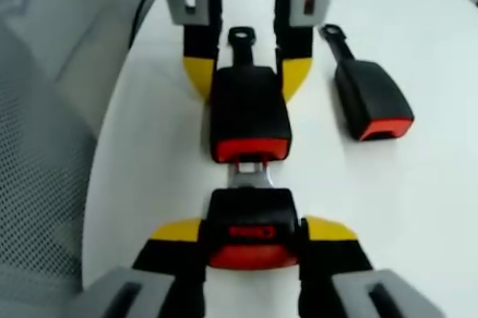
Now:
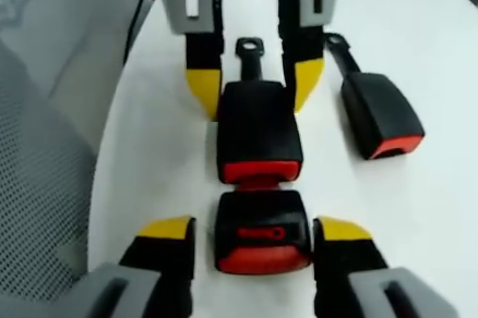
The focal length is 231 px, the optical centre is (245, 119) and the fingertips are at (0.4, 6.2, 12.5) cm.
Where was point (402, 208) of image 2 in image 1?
[390, 191]
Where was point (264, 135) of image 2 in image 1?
[255, 116]
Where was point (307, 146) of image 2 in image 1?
[298, 128]
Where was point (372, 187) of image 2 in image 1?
[361, 169]
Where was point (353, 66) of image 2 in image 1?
[347, 55]
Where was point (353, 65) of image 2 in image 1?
[347, 54]
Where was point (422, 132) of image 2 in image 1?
[412, 116]
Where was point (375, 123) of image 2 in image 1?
[365, 105]
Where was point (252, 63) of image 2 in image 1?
[244, 51]
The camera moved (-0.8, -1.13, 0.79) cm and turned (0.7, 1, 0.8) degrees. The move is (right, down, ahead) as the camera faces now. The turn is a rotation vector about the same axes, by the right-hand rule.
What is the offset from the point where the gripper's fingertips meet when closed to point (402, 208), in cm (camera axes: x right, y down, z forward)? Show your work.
In image 1: (390, 191)
Lens distortion: too large to triangulate
Depth by eye ≈ 13.1 cm
Right of the camera ≈ 11.5 cm
Down from the camera ≈ 6.5 cm
From the fingertips = (right, down, depth) - fingertips = (11.5, 6.5, 13.1) - (0.4, 6.2, 12.5) = (11.1, 0.3, 0.6) cm
Between the fingers? no
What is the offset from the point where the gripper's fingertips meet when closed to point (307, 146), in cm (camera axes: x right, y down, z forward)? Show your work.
In image 1: (298, 128)
Lens distortion: small
With the camera's turn undone = (298, 128) rotated by (-0.7, -1, -0.8) degrees = (294, 130)
Shift in y = 130 - 146 = -16 px
Pixels from centre = 130 - 119 = 11 px
Depth = (focal length * move down - pixels from centre * move ahead) / shift = (231 * (-1.13) - 11 * 0.79) / (-16) = (-261.03 - 8.69) / (-16) = -269.72 / (-16) = 16.9 cm
Right of the camera ≈ 4.7 cm
Down from the camera ≈ 2.1 cm
From the fingertips = (right, down, depth) - fingertips = (4.7, 2.1, 16.9) - (0.4, 6.2, 12.5) = (4.3, -4.1, 4.4) cm
Between the fingers? no
